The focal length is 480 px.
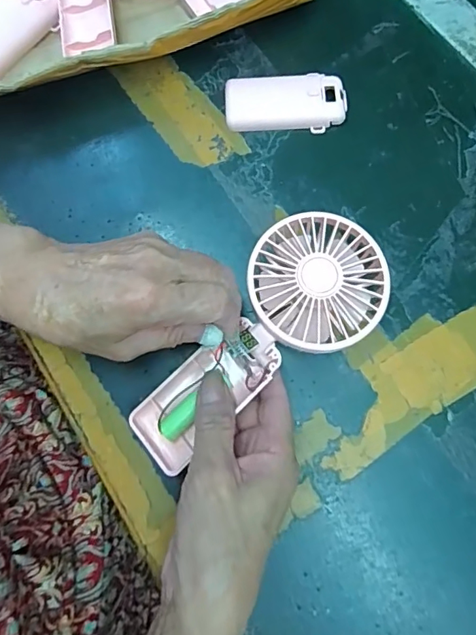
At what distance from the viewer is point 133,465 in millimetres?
332

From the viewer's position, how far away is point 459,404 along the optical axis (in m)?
0.329

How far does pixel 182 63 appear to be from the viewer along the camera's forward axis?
363 mm

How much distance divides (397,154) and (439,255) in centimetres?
8.3

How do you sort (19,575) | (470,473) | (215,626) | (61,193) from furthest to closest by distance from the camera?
(61,193), (470,473), (19,575), (215,626)

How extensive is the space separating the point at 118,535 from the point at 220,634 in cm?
14.6

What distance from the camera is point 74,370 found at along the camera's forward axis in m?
0.339

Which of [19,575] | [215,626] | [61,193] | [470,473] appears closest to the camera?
[215,626]

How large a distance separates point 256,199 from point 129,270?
135mm

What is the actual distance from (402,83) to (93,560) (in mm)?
401

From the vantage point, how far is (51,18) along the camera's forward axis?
356mm

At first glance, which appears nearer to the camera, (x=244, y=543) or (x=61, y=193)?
(x=244, y=543)

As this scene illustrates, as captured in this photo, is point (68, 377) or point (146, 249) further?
point (68, 377)

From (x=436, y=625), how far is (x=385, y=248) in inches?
8.82

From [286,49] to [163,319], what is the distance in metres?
0.259

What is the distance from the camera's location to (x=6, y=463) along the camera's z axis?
307 millimetres

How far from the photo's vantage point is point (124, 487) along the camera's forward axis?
331mm

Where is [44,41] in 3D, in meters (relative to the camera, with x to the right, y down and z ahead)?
(-0.160, -0.229, 0.364)

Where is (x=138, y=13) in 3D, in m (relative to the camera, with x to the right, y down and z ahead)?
(-0.085, -0.257, 0.364)

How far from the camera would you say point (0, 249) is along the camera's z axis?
268 millimetres

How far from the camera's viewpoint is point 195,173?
0.352 metres

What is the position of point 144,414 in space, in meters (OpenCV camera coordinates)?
(-0.056, 0.054, 0.315)
